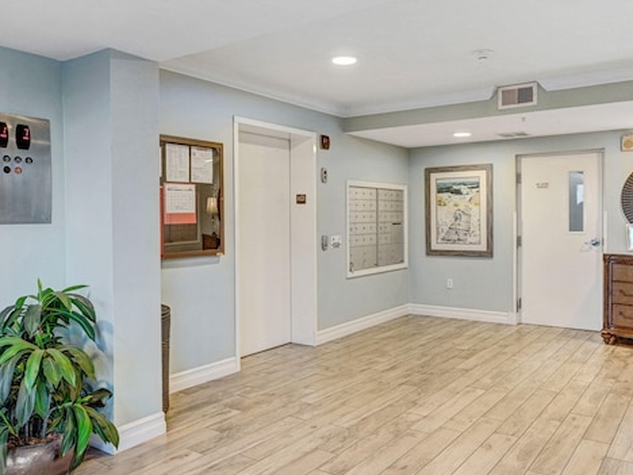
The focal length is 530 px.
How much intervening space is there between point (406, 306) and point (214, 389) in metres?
3.34

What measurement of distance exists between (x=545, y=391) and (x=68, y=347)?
310cm

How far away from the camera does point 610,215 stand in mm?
5364

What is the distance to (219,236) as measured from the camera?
13.4 feet

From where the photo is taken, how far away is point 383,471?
8.70ft

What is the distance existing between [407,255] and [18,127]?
4.74 m

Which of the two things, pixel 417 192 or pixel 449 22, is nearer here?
pixel 449 22

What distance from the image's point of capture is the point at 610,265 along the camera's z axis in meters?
5.02

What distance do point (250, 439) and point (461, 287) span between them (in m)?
3.96

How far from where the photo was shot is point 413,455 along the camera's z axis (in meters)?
2.82

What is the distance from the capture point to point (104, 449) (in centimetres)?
292

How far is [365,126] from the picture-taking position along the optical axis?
528 cm

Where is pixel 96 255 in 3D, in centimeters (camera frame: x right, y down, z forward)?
(-119, 9, 293)

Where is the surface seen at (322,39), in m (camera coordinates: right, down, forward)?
(0.04, -1.20, 3.23)

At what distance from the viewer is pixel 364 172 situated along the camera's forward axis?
580cm

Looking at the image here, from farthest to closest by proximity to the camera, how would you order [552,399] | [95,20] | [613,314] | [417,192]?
1. [417,192]
2. [613,314]
3. [552,399]
4. [95,20]

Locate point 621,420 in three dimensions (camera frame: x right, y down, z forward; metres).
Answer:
(1.87, 1.12, 3.23)

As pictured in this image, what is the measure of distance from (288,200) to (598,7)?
316 centimetres

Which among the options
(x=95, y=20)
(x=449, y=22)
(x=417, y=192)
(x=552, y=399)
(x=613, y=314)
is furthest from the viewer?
(x=417, y=192)

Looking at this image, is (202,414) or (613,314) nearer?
(202,414)

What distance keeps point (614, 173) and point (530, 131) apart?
0.95 meters

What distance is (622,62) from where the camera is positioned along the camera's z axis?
3681 millimetres

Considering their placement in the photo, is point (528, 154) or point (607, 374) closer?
point (607, 374)
